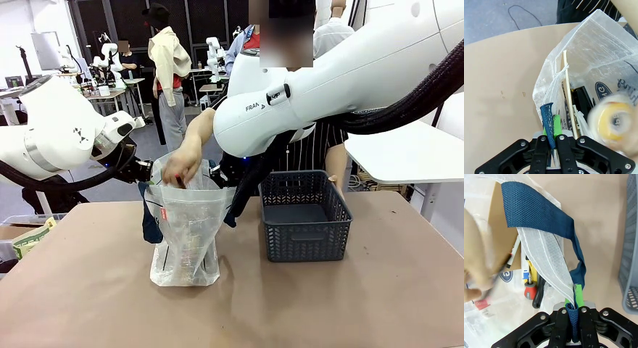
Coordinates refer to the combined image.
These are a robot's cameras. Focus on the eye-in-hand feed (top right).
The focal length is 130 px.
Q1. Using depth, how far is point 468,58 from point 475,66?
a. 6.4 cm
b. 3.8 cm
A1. b

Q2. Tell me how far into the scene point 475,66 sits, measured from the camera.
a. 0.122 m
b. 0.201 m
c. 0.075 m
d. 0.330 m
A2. d

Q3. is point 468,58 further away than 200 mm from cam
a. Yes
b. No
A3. a

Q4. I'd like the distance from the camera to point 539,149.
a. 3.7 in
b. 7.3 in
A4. a

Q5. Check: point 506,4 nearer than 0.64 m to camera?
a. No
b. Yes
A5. a

